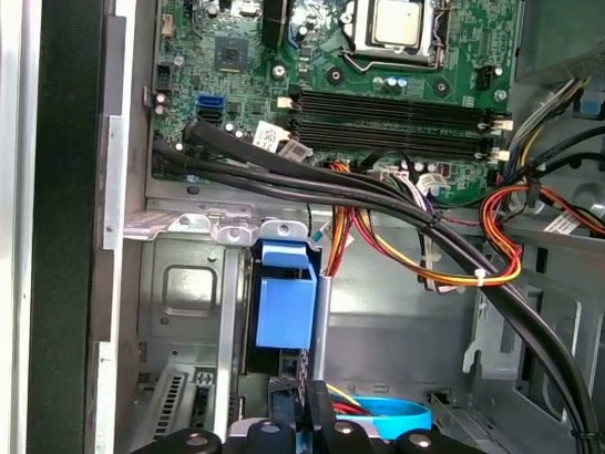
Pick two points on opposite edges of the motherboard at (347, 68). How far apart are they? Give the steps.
Real span ≈ 24.5 cm
Edge pixels: (157, 57), (509, 79)
Span in pixels = √((509 − 157)² + (79 − 57)²) = 353 px
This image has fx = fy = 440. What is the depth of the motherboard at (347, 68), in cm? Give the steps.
Depth = focal length × real span / span in pixels = 440 × 24.5 / 353 = 30.5 cm
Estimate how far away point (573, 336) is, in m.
0.235
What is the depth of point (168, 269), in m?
0.314
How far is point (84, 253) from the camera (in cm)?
14.1
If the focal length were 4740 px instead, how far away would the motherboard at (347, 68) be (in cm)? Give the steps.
Depth = focal length × real span / span in pixels = 4740 × 24.5 / 353 = 329.0 cm
